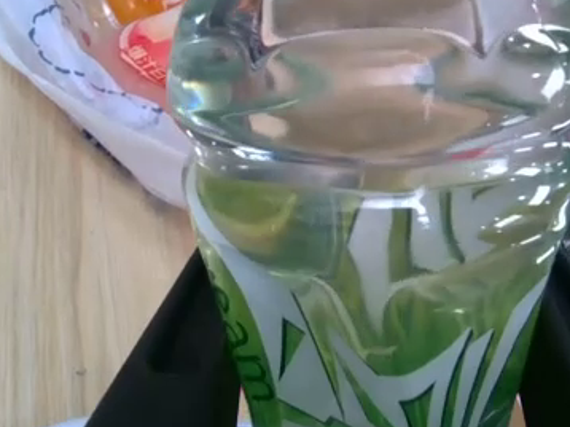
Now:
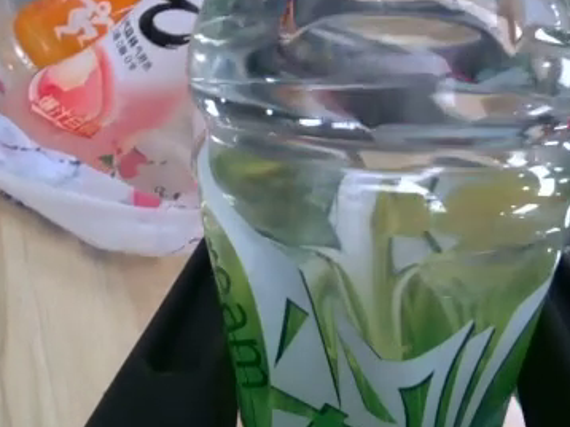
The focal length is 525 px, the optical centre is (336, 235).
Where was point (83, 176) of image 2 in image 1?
[162, 123]
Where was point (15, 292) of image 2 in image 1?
[89, 224]
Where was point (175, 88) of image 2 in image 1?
hidden
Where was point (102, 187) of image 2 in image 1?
[178, 137]
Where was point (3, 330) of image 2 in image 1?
[78, 256]
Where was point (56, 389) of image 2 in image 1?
[119, 320]
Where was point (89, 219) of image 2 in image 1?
[161, 168]
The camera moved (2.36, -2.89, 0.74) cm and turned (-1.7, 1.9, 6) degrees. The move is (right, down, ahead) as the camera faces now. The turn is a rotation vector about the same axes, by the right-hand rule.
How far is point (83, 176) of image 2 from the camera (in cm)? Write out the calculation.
Same point in image 1: (162, 123)
Lens distortion: small
With the camera's turn undone = (162, 123) rotated by (1.7, -1.9, -6) degrees = (129, 125)
Parallax in y = 125 - 176 = -51 px
Pixels from centre = 125 - 235 = -110 px
Depth = (focal length * move down - pixels from centre * move ahead) / parallax = (525 * (-2.89) - (-110) * 0.74) / (-51) = (-1517.25 - (-81.4)) / (-51) = -1435.85 / (-51) = 28.2 cm
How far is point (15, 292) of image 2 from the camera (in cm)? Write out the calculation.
Same point in image 1: (89, 224)
Lens distortion: small
With the camera's turn undone = (89, 224) rotated by (1.7, -1.9, -6) degrees = (67, 235)
Parallax in y = 235 - 292 = -57 px
Pixels from centre = 235 - 235 = 0 px
Depth = (focal length * move down - pixels from centre * move ahead) / parallax = (525 * (-2.89) - 0 * 0.74) / (-57) = (-1517.25 - 0) / (-57) = -1517.25 / (-57) = 26.6 cm
